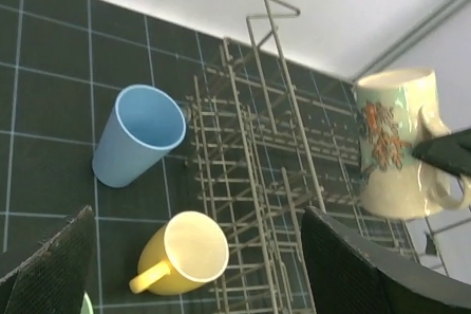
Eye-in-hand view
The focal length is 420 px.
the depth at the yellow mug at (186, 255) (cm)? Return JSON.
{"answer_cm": 50}
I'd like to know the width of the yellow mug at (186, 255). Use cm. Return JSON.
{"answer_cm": 8}
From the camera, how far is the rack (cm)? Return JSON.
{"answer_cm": 75}
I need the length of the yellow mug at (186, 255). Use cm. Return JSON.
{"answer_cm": 11}
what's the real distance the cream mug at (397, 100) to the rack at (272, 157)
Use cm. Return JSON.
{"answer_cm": 37}
